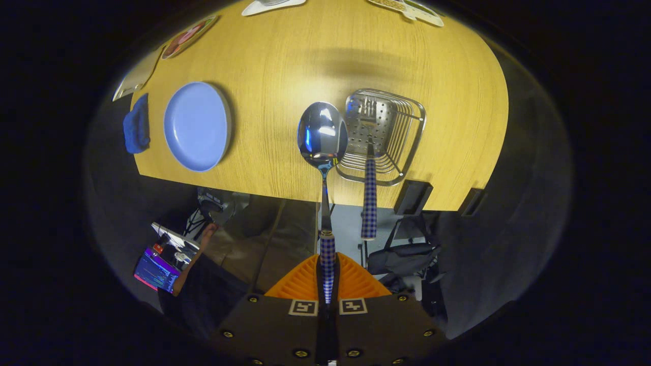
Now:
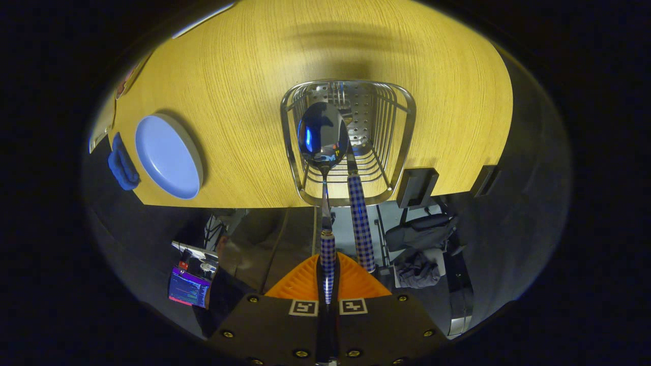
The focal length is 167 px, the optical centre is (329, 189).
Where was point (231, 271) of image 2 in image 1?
[217, 259]
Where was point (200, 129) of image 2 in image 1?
[241, 108]
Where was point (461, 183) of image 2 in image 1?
[450, 201]
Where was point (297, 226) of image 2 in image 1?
[290, 227]
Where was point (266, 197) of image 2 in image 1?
[277, 186]
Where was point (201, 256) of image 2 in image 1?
[179, 244]
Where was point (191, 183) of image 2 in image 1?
[211, 155]
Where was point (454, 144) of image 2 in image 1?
[449, 164]
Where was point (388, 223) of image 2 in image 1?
[373, 247]
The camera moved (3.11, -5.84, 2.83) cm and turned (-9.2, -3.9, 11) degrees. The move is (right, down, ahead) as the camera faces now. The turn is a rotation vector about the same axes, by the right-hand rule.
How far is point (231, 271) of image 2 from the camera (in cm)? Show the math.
Same point in image 1: (217, 259)
Lens distortion: too large to triangulate
Depth: about 32.7 cm
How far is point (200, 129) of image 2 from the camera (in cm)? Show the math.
Same point in image 1: (241, 108)
Lens distortion: too large to triangulate
Depth: about 18.1 cm
